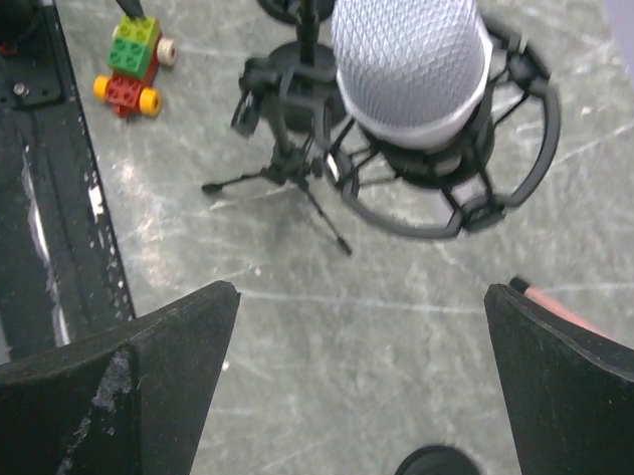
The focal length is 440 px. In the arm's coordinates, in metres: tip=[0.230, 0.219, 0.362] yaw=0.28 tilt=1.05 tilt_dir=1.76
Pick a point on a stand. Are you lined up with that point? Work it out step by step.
Stand: pixel (267, 107)
Spot straight below the gripper: (318, 307)
Offset right in the image ≈ -0.039 m
Offset up in the image ≈ 0.090 m
Image right, in the arm's axes = (cos(yaw), sin(yaw)) = (cos(0.28), sin(0.28)) = (0.961, 0.276)
Image up, in the arm's axes = (-sin(yaw), cos(yaw)) = (-0.276, 0.961)
Move = offset right × image right + offset up × image up = -0.039 × (0.961, 0.276) + 0.090 × (-0.276, 0.961) = (-0.062, 0.076) m
Goal = tip + move = (0.230, 0.219) + (-0.062, 0.076) = (0.168, 0.295) m
Distance to move = √((-0.062)² + 0.076²) = 0.098 m
Lined up (within 0.02 m)? 0.098 ≥ 0.02, so no
